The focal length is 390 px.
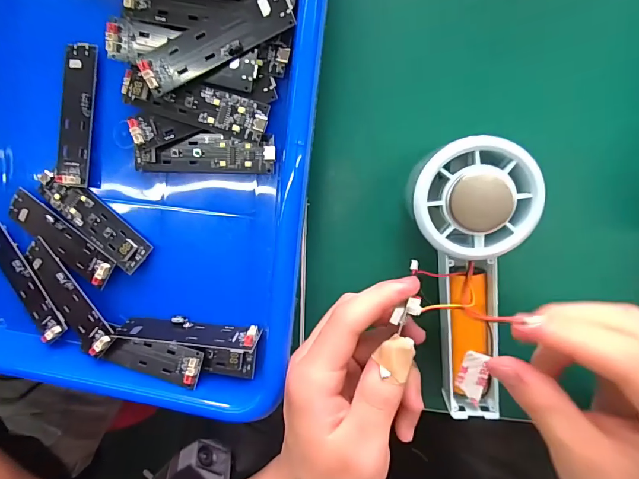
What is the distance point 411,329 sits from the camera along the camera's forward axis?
0.727 feet

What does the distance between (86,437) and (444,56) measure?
0.626m

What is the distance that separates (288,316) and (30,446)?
47.5 cm

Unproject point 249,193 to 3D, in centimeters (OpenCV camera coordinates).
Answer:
(-4.4, -2.9, 24.3)

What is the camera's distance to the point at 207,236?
9.81 inches

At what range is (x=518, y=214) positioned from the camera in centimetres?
19.3

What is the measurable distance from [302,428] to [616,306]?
0.156 metres

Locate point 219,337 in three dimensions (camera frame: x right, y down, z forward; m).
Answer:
(-0.062, 0.060, 0.238)

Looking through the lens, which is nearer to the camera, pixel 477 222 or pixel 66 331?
pixel 477 222

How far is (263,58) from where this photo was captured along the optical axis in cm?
22.8

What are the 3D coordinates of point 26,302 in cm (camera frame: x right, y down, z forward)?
(-20.7, 4.4, 26.2)

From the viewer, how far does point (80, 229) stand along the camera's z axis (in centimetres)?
25.1

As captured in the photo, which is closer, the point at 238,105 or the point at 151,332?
the point at 238,105

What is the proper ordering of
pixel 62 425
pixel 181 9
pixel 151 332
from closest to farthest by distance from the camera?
pixel 181 9 < pixel 151 332 < pixel 62 425

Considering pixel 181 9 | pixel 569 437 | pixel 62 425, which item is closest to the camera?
pixel 569 437

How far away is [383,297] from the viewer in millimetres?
200

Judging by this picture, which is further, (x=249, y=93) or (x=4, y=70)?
(x=4, y=70)

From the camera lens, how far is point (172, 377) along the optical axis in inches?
9.53

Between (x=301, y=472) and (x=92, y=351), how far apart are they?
15.1 cm

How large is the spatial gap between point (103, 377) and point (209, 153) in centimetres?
15.7

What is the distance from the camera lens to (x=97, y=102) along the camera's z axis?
248 mm

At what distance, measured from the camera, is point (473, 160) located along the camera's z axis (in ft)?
0.618

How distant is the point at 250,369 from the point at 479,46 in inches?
10.12
